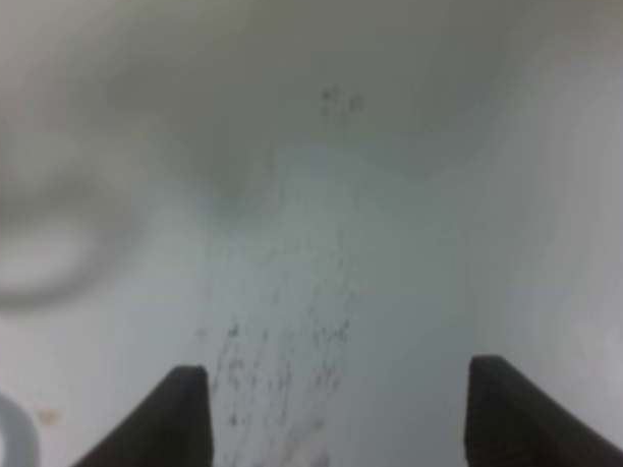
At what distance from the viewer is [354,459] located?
22.4 cm

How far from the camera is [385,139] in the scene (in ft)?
0.652

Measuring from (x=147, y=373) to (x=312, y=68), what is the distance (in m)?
0.105

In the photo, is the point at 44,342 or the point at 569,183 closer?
the point at 44,342

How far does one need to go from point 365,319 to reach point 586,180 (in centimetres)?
9.8

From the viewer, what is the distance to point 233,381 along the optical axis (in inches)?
7.89

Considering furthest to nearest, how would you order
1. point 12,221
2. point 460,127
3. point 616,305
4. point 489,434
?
1. point 616,305
2. point 460,127
3. point 12,221
4. point 489,434

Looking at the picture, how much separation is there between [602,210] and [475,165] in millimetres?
60

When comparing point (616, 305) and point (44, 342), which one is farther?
point (616, 305)

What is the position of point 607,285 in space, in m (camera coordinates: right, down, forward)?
(0.116, 0.020, 0.245)

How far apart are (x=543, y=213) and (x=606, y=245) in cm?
3.4

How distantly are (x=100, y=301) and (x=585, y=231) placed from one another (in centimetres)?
17.5

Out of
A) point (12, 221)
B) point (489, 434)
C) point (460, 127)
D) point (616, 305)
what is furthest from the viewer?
point (616, 305)

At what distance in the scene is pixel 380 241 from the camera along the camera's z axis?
0.207 meters

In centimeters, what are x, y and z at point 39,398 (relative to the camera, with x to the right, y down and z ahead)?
(-7.9, 4.8, 18.1)

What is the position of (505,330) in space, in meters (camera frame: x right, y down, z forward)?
(0.073, 0.036, 0.234)

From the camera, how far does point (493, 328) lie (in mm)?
231

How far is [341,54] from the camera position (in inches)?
7.38

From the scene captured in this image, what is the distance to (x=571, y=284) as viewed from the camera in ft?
0.785

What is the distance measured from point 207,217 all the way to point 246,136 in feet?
0.088

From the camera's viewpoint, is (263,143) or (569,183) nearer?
(263,143)

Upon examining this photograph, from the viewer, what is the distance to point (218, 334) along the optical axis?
195 millimetres

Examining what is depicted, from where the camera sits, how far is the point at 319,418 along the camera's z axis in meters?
0.215
